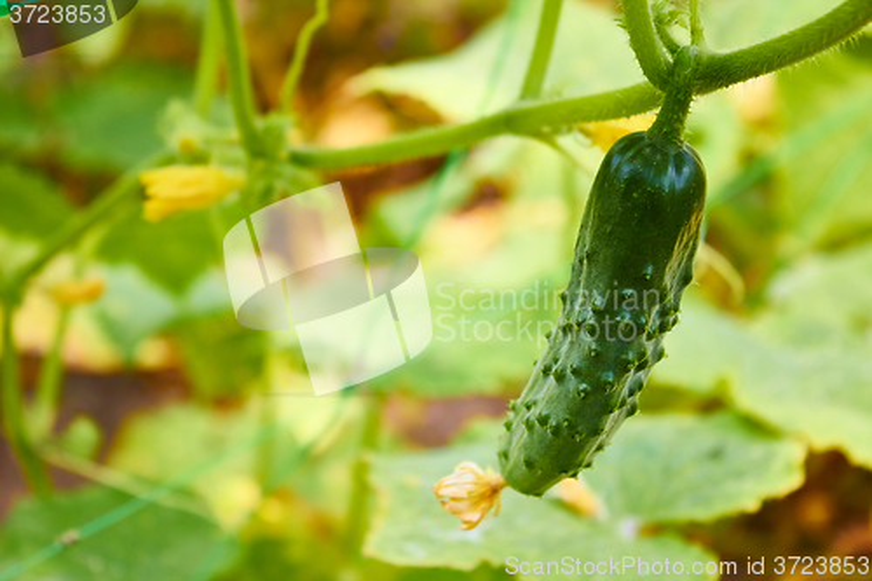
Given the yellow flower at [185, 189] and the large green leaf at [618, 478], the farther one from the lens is the large green leaf.
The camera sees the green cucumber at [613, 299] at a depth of 271 mm.
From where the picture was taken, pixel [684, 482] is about 406 mm away.
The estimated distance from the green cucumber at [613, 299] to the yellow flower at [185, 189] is 131 mm.
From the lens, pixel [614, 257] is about 270 mm away.
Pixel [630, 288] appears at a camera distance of 270 mm.
